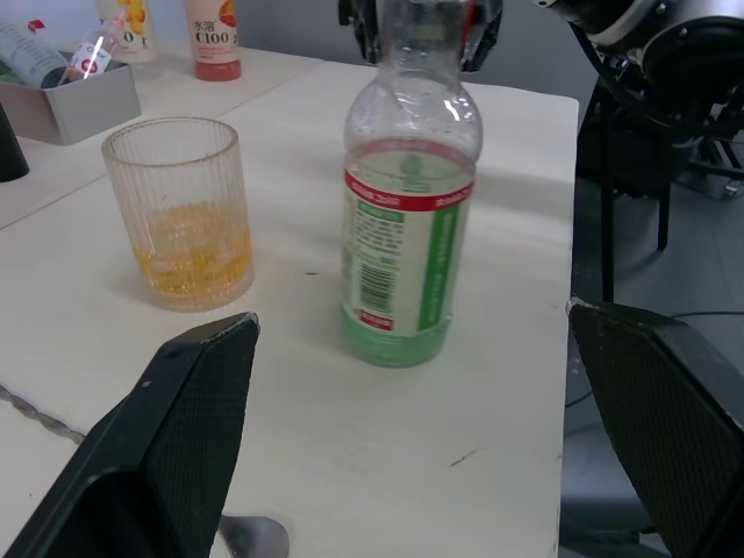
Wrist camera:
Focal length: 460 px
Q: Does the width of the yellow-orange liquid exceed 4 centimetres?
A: yes
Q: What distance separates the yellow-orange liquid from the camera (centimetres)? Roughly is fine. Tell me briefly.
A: The yellow-orange liquid is at a depth of 25 centimetres.
